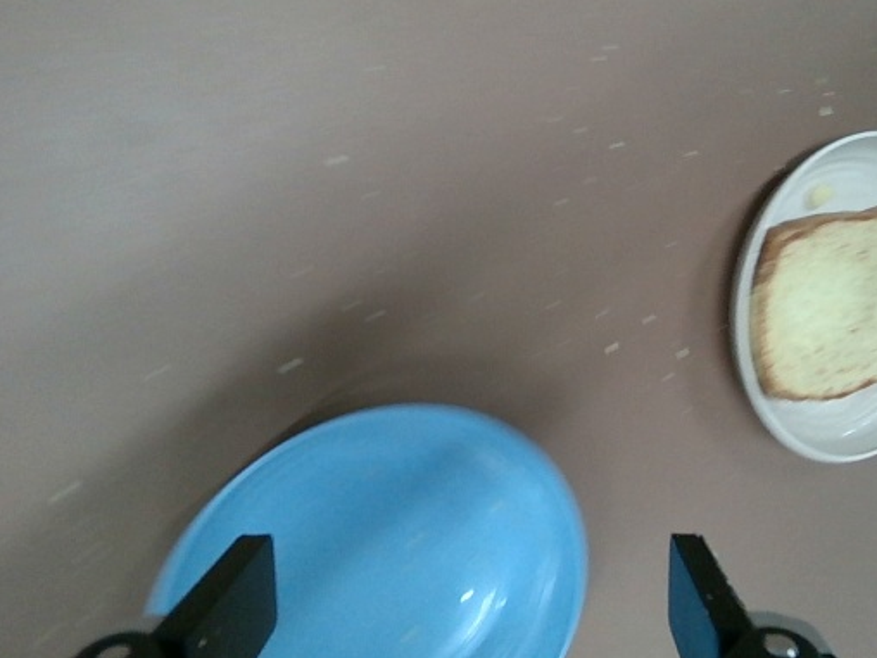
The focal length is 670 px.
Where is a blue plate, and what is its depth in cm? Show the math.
Position in the image: (425, 529)
Opposite edges: (171, 553), (586, 553)
Apparent size = 586 − 171 = 415 px
True size ≈ 19.7 cm
Distance = focal length × true size ÷ apparent size = 670 × 19.7 ÷ 415 = 31.8 cm
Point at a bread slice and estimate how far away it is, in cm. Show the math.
Position in the image: (839, 287)
Opposite edges: (839, 213), (839, 396)
Apparent size = 396 − 213 = 183 px
True size ≈ 11.1 cm
Distance = focal length × true size ÷ apparent size = 670 × 11.1 ÷ 183 = 40.6 cm
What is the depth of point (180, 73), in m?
0.272
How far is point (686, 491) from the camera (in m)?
0.399
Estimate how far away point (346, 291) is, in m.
0.309
